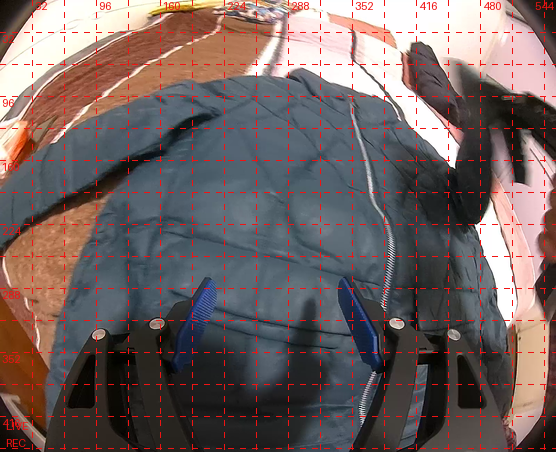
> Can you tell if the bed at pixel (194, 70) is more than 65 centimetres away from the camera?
no
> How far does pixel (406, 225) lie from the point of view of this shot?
about 20.4 centimetres
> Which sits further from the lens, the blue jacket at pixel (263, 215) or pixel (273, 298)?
the blue jacket at pixel (263, 215)
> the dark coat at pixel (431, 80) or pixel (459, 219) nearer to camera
pixel (459, 219)
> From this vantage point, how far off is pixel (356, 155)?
about 25.6 centimetres
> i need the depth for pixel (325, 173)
about 21.0 centimetres
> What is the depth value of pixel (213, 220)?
about 15.2 centimetres
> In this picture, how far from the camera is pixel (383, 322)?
about 7.3 centimetres
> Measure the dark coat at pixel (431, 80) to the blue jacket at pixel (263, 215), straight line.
about 122.0 centimetres
